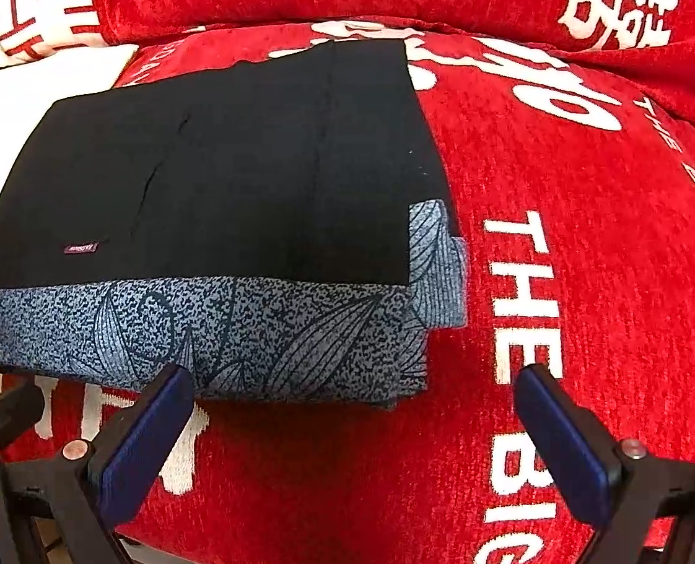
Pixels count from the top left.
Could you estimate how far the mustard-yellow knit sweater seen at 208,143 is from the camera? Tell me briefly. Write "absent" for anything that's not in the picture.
absent
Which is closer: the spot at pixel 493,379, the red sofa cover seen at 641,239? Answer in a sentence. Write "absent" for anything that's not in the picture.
Of the spot at pixel 493,379 and the red sofa cover seen at 641,239, the lower depth value goes to the spot at pixel 493,379.
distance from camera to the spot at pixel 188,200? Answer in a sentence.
Judging by eye, the spot at pixel 188,200 is 0.159 m from the camera.
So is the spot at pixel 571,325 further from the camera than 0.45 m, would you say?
no
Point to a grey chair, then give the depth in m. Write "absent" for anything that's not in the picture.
absent
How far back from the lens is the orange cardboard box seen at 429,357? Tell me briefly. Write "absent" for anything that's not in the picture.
absent
